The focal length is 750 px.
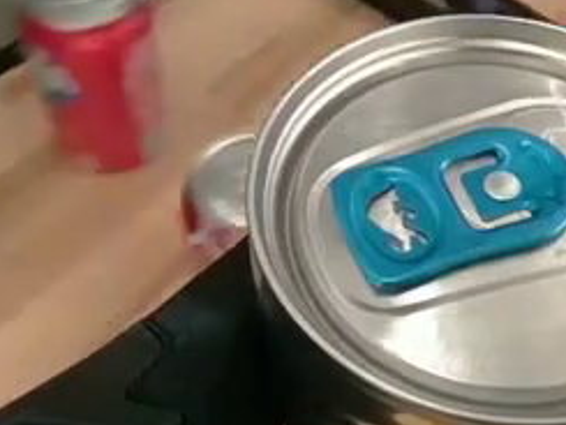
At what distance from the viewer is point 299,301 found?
7.5 cm

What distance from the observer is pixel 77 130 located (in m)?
0.43

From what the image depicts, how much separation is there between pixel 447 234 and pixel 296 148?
20mm

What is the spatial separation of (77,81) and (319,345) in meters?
0.35

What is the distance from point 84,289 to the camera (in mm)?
435

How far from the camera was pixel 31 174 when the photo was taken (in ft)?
1.55

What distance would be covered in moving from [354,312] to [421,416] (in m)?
0.01

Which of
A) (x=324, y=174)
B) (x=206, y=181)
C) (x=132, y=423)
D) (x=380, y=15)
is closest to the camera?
(x=132, y=423)

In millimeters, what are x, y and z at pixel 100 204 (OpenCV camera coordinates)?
(-103, -6, 464)

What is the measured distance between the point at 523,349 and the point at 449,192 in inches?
0.72

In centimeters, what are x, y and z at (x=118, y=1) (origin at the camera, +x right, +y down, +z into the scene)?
(-8.0, -10.6, 38.5)

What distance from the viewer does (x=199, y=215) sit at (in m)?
0.32

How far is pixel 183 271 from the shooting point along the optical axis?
1.452ft

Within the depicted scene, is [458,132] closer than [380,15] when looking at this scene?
Yes

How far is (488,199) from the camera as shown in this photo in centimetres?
7.8

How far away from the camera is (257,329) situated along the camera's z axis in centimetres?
8.2

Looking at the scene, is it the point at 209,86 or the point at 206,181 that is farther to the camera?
the point at 209,86

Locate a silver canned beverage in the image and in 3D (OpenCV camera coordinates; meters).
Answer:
(504, 273), at (0.022, 0.006, 0.073)
